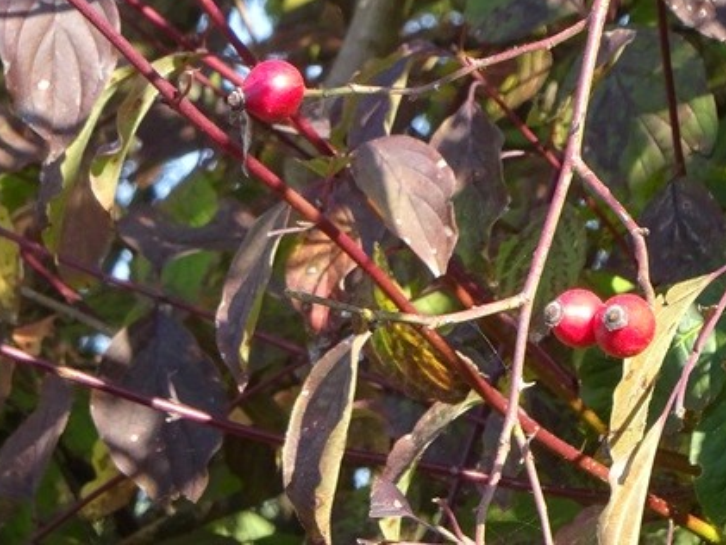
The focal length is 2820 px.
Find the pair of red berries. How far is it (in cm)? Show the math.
Position in the image: (602, 321)
Opposite edges: (545, 311), (654, 330)
Apparent span = √((654 - 545)² + (330 - 311)²) = 111 px
Actual span ≈ 2.3 cm
Distance = focal length × actual span / apparent span = 2820 × 2.3 / 111 = 58.4 cm
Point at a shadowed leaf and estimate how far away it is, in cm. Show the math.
Position in the image: (154, 430)
Opposite edges: (149, 314), (169, 499)
Apparent span = √((169 - 149)² + (499 - 314)²) = 186 px
Actual span ≈ 5.0 cm
Distance = focal length × actual span / apparent span = 2820 × 5.0 / 186 = 75.8 cm
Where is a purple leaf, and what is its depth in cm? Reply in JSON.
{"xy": [54, 42], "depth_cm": 69.2}
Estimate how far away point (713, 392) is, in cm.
72.1
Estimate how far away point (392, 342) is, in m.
0.67
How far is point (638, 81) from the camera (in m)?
0.79
